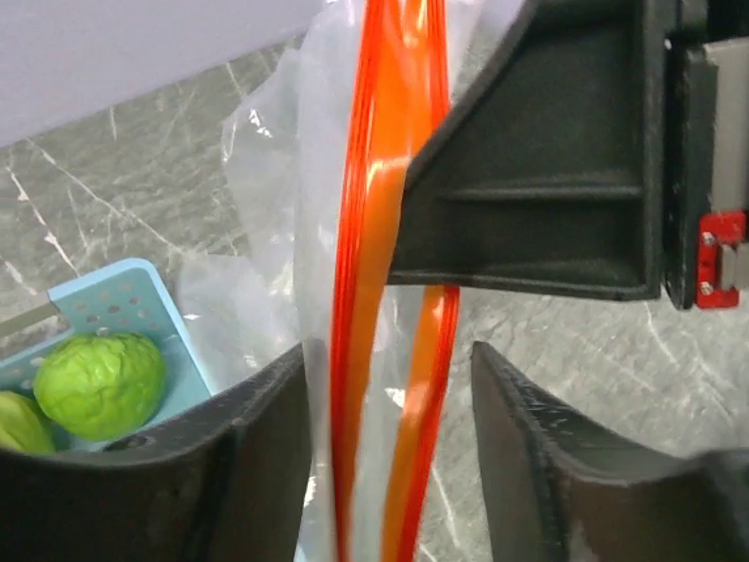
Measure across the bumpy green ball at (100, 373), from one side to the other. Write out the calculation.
Actual size ≈ 6.7 cm
Edges: (100, 336), (100, 439)
Size in the image = 439 - 336 = 103 px
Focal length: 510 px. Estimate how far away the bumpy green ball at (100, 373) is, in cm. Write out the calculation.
Depth = focal length × actual size / size in the image = 510 × 6.7 / 103 = 33.2 cm
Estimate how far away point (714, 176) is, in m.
0.092
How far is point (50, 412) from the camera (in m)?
0.311
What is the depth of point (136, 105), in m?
0.589
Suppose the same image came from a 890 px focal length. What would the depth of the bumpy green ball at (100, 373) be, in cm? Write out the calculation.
Depth = focal length × actual size / size in the image = 890 × 6.7 / 103 = 57.9 cm
